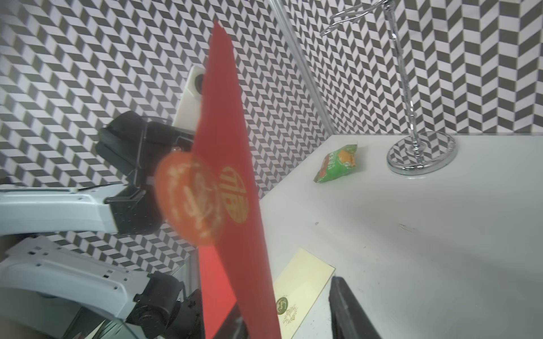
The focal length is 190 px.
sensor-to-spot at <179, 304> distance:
426 mm
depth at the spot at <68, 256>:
337 mm
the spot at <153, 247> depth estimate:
623 mm
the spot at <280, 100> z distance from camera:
731 mm
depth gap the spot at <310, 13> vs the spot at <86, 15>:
134 mm
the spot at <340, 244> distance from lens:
393 mm
